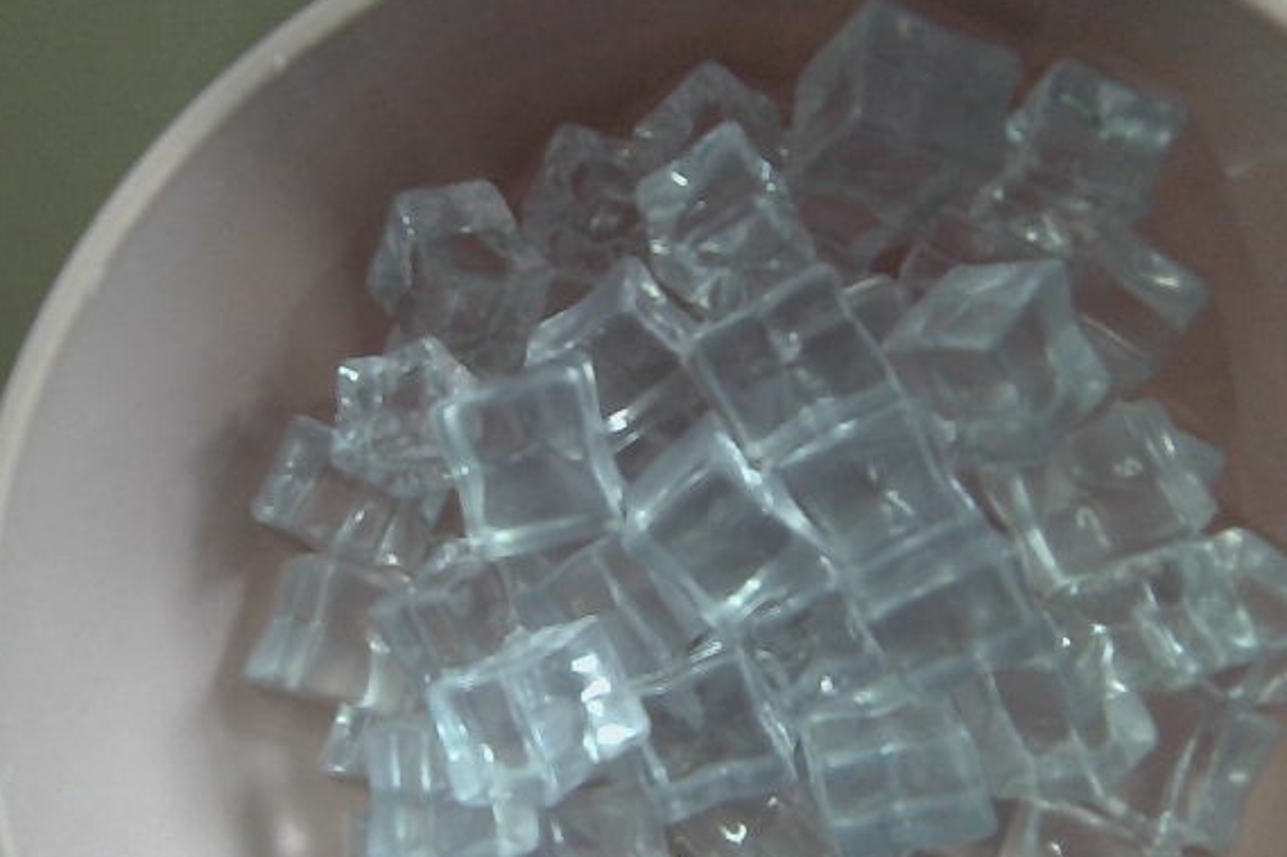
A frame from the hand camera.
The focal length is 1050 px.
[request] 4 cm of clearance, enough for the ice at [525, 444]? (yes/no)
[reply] yes
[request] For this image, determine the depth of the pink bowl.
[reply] 15.9 cm, roughly.
